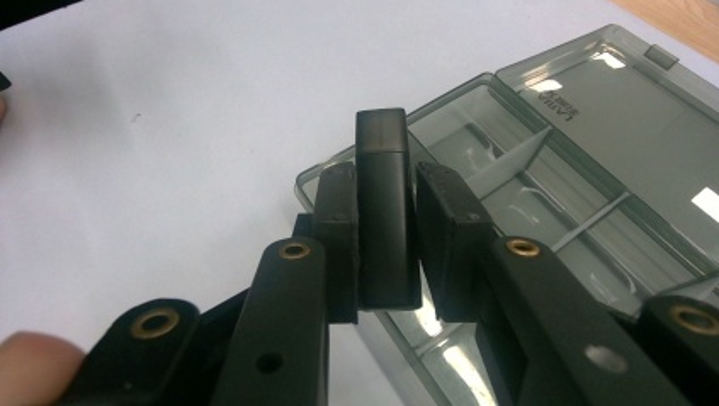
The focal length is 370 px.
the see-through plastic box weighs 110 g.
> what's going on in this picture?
a black gripper is holding a small dark rectangular object above a white surface, with a clear grey compartment box behind it.
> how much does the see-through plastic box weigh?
110 g
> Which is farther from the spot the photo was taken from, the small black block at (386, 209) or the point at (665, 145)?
the point at (665, 145)
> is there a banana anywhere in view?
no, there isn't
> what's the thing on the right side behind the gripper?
a see-through divided plastic box
